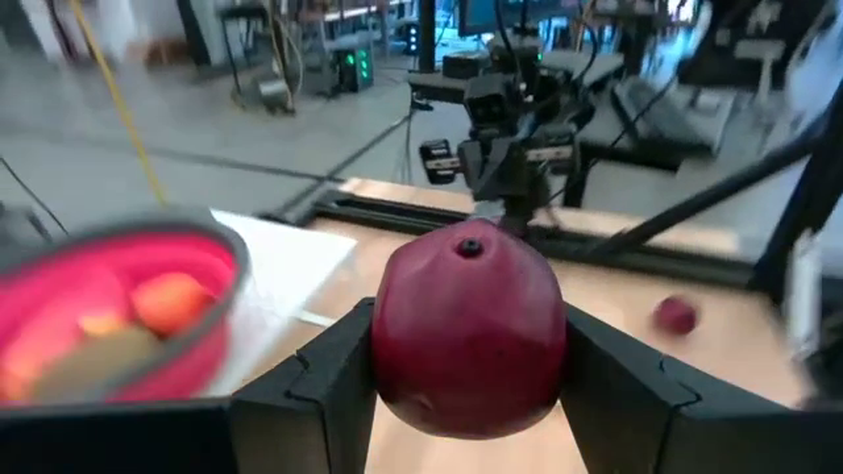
the dark-red fruit depth (from camera) = 8.2cm
estimated width of the dark-red fruit = 4.0cm
